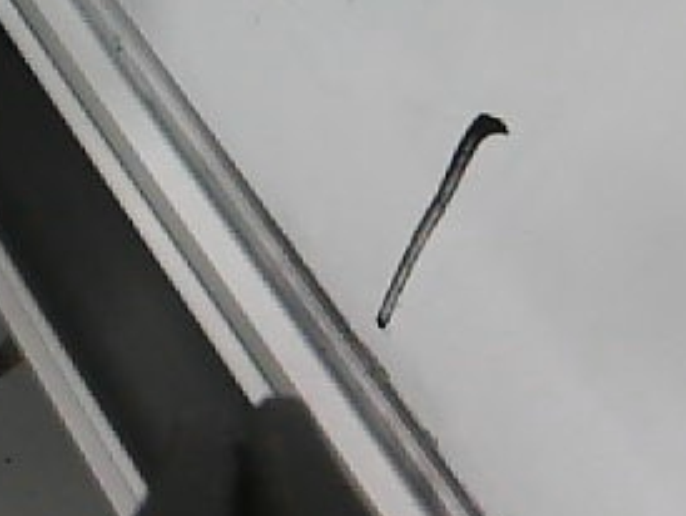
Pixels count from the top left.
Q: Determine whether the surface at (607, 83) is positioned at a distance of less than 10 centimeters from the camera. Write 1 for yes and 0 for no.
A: 0
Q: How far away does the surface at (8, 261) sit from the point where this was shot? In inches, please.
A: Looks like 30.5 inches.
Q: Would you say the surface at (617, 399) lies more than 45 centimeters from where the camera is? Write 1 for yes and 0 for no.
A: 0
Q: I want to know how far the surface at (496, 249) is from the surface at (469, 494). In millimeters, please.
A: 95 millimeters
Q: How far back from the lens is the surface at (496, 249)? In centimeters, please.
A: Its depth is about 29.0 centimeters.
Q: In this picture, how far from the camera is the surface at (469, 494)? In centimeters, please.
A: 35.6 centimeters from the camera.
